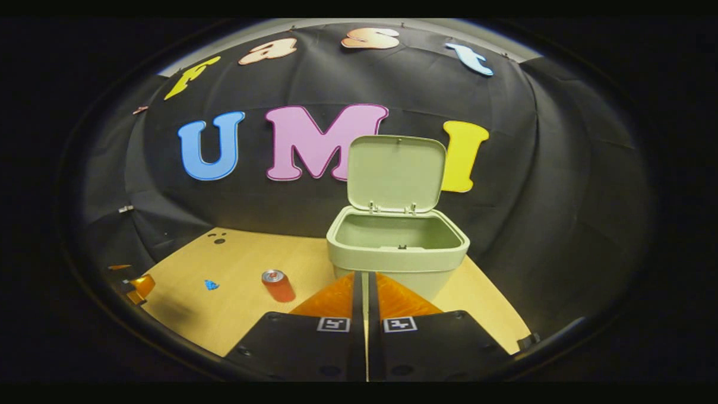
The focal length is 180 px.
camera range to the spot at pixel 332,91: 41.7 cm.
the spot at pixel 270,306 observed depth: 33.4 cm.
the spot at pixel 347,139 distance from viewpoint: 49.1 cm.
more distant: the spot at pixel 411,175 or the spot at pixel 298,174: The spot at pixel 298,174.
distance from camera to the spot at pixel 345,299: 9.3 cm.
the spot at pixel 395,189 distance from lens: 36.7 cm.
